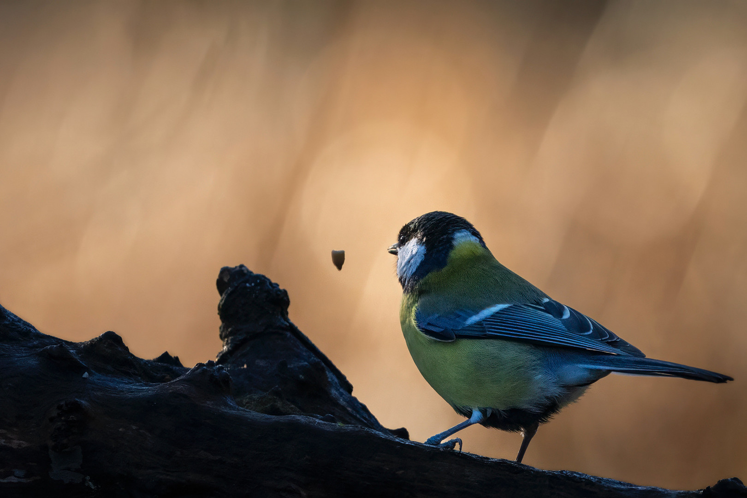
the great tit bird width estimate (mm) = 66
longest extent of the great tit bird (mm) = 126
depth of the great tit bird (mm) = 248
